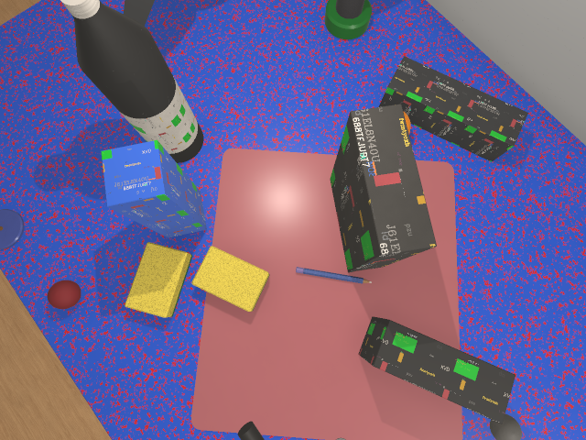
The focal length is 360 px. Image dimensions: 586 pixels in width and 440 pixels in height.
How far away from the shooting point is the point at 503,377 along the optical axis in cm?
44.7

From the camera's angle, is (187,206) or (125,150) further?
(187,206)

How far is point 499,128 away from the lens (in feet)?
1.86

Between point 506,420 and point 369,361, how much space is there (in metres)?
0.22

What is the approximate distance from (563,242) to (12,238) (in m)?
0.91

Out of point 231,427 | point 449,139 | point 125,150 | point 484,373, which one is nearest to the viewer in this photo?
point 125,150

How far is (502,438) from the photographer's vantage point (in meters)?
0.50

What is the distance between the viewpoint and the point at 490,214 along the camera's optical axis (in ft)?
1.98

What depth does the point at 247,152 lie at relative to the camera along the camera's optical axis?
627mm

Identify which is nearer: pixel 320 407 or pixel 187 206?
pixel 187 206

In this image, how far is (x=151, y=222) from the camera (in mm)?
491

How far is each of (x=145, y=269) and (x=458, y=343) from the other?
0.50 m

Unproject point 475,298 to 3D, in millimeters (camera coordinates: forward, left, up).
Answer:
(573, -294, -126)

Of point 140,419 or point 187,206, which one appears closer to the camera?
point 187,206

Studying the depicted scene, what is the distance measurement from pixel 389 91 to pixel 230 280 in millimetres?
402

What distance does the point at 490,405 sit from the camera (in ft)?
1.44

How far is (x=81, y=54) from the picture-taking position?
384 mm

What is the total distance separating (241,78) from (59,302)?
480 mm

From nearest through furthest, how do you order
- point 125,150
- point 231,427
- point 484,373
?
point 125,150
point 484,373
point 231,427

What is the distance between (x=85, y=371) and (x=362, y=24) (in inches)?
29.38

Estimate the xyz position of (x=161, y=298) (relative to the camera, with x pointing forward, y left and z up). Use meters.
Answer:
(0.540, 0.199, -0.119)

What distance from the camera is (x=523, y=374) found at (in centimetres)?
54.8

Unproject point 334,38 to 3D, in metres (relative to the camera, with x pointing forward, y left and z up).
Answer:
(0.682, -0.080, 0.348)
